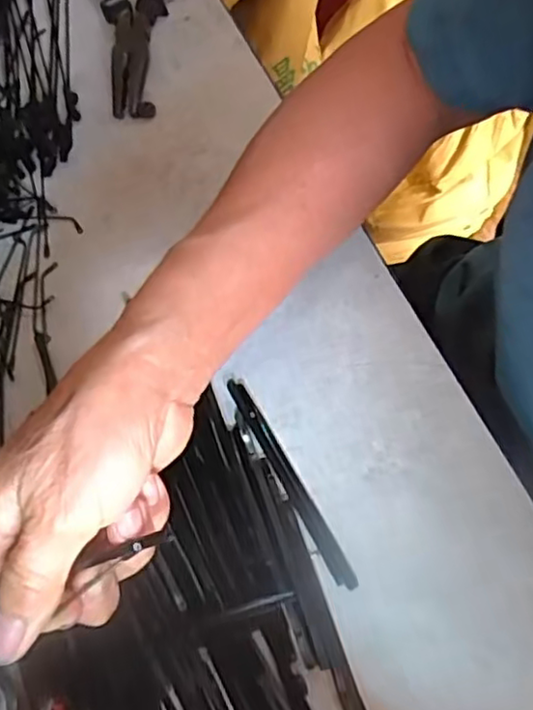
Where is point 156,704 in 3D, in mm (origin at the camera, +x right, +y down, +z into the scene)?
(-46, 136, 285)

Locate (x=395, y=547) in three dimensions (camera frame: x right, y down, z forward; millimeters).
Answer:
(53, 78, 298)

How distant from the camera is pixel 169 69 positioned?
15.28 inches

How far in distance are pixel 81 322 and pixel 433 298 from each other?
10.36 inches

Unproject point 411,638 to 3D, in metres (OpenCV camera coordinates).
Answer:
(0.057, 0.111, 0.293)

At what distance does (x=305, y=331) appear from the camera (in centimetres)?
32.7

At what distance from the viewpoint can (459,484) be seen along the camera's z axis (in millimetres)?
305

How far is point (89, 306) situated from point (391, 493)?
17.8 cm

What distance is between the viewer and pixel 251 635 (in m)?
0.291

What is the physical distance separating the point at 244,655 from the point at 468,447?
0.424 feet

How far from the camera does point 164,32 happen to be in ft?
1.293

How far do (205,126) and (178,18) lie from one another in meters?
0.092

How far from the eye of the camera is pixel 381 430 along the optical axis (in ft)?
1.024

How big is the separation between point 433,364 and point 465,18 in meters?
0.155

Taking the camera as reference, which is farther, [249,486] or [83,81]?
[83,81]

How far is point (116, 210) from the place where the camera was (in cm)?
36.0

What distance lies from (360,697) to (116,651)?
0.099 m

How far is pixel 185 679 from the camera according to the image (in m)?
0.288

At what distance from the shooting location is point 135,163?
36.7cm

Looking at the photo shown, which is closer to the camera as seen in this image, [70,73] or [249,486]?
[249,486]
